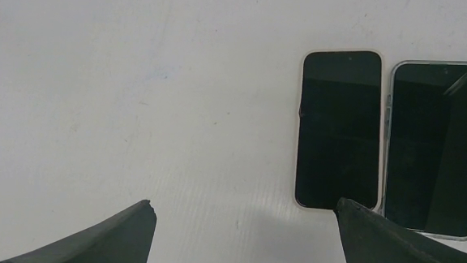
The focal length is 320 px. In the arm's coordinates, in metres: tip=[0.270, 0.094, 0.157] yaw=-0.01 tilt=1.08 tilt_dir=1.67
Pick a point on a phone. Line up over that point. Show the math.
Phone: at (340, 101)
Going straight down, the gripper lands at: (279, 217)
Offset right in the picture: about 0.059 m
Offset up in the picture: about 0.103 m
Picture right, in the arm's axes = (cos(yaw), sin(yaw)) = (cos(-0.01), sin(-0.01)) = (1.000, -0.010)
Picture up, in the arm's axes = (-sin(yaw), cos(yaw)) = (0.010, 1.000)
Move = offset right * picture right + offset up * picture up = 0.059 * (1.000, -0.010) + 0.103 * (0.010, 1.000) = (0.060, 0.102) m
Goal = tip + move = (0.270, 0.094) + (0.060, 0.102) = (0.330, 0.196) m
Length of the move = sqrt(0.060^2 + 0.102^2) = 0.118 m
Already lined up (within 0.02 m)? 0.118 >= 0.02, so no
